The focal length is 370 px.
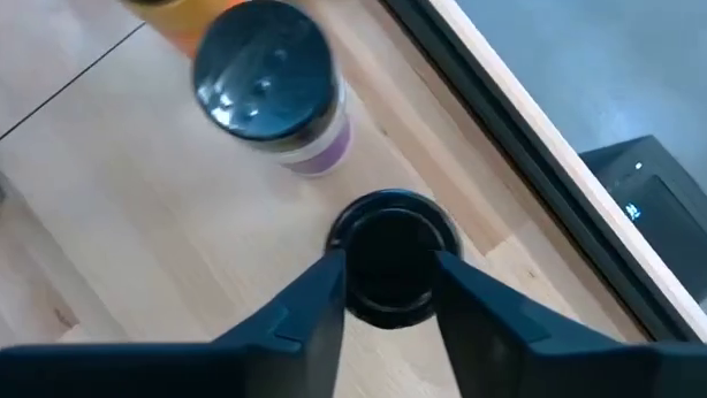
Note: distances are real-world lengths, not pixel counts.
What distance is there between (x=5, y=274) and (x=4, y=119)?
0.380 ft

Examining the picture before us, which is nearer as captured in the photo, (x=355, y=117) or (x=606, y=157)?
(x=355, y=117)

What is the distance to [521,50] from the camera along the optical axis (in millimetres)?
1042

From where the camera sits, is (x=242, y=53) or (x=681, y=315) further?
(x=681, y=315)

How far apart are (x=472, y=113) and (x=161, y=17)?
197 mm

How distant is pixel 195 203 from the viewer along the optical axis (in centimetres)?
22.6

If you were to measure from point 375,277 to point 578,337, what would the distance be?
2.52 inches

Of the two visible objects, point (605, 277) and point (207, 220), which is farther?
point (605, 277)

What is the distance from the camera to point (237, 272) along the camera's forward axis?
0.733ft

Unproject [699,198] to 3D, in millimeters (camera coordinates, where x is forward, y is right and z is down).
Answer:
(531, 499, -1)

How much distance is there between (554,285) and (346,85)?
205mm

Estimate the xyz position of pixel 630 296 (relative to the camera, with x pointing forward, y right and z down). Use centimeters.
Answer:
(24.4, 18.3, 6.4)

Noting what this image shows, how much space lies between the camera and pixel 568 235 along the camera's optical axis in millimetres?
257

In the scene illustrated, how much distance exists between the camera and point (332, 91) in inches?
4.49

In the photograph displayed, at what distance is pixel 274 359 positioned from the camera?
0.142 feet

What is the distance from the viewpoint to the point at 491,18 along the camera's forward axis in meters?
1.050

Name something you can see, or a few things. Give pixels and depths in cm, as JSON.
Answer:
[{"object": "black-capped jar", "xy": [390, 260], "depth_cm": 11.6}]

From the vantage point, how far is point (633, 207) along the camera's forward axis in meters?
0.530
